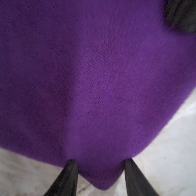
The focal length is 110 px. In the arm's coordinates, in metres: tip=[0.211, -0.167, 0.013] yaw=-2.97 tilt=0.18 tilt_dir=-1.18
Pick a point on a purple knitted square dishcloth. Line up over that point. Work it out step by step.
Purple knitted square dishcloth: at (82, 76)
Where the gripper would land: (101, 161)
Error right in the image ≈ -0.013 m
Error up in the image ≈ 0.069 m
Image right, in the arm's axes = (cos(yaw), sin(yaw)) = (cos(-2.97), sin(-2.97)) = (-0.985, -0.171)
Image up, in the arm's axes = (-sin(yaw), cos(yaw)) = (0.171, -0.985)
Move = error right × image right + error up × image up = -0.013 × (-0.985, -0.171) + 0.069 × (0.171, -0.985) = (0.025, -0.066) m
Target = tip + move = (0.211, -0.167) + (0.025, -0.066) = (0.236, -0.233) m
Length of the move = √(0.025² + (-0.066)²) = 0.071 m
Lined up to begin with (within 0.02 m)? 0.071 ≥ 0.02, so no
